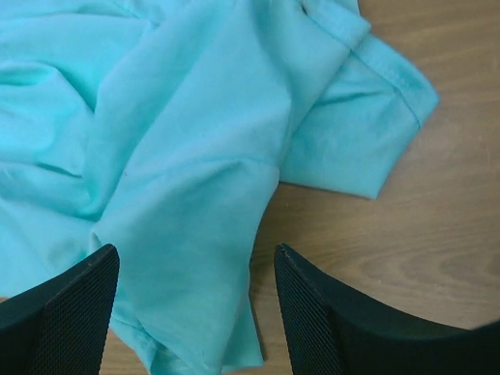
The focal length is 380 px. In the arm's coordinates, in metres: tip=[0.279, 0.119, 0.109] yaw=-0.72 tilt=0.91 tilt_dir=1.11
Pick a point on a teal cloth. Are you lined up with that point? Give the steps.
Teal cloth: pixel (134, 114)
Where the gripper would land if lowered straight down: (230, 240)
Gap right in the image ≈ -0.053 m
Gap up in the image ≈ 0.069 m
Image right, in the arm's axes = (cos(yaw), sin(yaw)) = (cos(-0.72), sin(-0.72)) = (0.752, -0.659)
Image up, in the arm's axes = (-sin(yaw), cos(yaw)) = (0.659, 0.752)
Move = gap right × image right + gap up × image up = -0.053 × (0.752, -0.659) + 0.069 × (0.659, 0.752) = (0.006, 0.087) m
New position = tip + move = (0.279, 0.119) + (0.006, 0.087) = (0.285, 0.206) m
Distance to move = √(0.006² + 0.087²) = 0.087 m
Lined up (within 0.02 m)? 0.087 ≥ 0.02, so no
